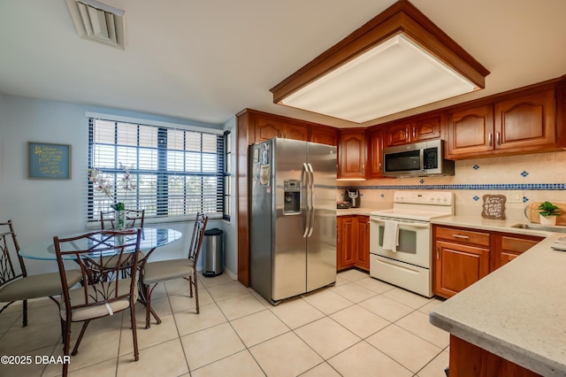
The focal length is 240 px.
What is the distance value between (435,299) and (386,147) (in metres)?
2.06

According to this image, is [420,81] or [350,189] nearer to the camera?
[420,81]

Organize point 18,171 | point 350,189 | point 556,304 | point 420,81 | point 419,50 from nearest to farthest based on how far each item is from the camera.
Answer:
point 556,304 < point 419,50 < point 420,81 < point 18,171 < point 350,189

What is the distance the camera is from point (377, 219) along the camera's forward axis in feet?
10.6

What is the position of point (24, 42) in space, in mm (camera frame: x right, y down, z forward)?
(-1824, -1032, 1673)

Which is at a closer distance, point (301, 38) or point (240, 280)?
point (301, 38)

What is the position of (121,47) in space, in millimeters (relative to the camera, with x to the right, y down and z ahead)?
(-1171, -1023, 1721)

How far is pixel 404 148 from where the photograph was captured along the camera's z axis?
10.6 feet

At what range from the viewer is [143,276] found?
2295mm

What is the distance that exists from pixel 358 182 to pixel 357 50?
2978 millimetres

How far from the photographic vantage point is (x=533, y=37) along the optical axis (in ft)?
5.16

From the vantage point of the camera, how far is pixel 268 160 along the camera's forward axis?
2689 mm

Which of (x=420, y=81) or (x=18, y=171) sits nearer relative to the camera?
(x=420, y=81)

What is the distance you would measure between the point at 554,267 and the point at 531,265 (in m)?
0.08

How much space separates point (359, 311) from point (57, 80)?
3738 mm

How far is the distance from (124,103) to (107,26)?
159 cm

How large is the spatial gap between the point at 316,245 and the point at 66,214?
3.00 metres

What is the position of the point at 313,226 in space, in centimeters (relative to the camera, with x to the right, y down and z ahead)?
(37, 45, 286)

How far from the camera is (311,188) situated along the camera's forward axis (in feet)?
9.30

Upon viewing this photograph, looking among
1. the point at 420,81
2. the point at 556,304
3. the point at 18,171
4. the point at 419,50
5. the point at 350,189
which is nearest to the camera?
the point at 556,304

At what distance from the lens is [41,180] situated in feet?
8.87

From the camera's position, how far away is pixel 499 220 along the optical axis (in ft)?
8.46

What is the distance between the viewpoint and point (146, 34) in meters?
1.58
